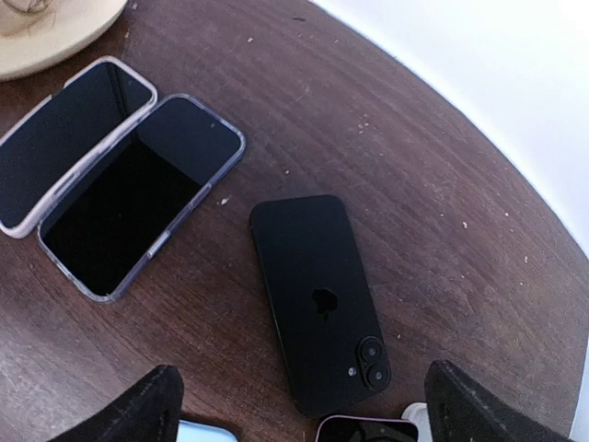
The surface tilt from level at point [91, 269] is 1°.
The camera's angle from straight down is 27°.
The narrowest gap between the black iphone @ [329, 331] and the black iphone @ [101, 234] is 30 mm.
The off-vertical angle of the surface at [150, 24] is 90°.
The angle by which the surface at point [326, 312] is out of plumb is 89°.
